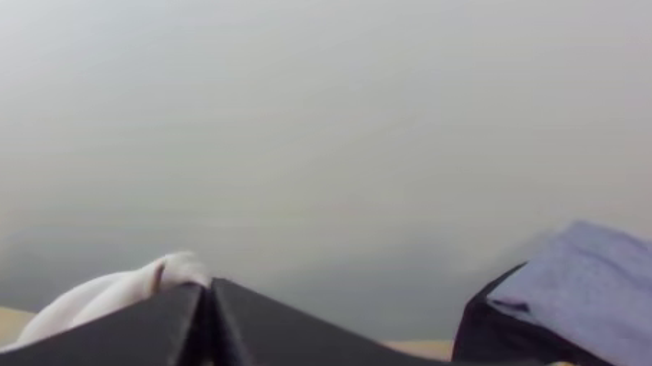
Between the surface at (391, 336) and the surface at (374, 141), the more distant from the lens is the surface at (391, 336).
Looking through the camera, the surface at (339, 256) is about 67 centimeters away.
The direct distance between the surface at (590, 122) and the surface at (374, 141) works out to 29 centimeters.
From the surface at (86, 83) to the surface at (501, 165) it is 57 centimeters.
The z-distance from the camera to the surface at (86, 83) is 62 centimeters.
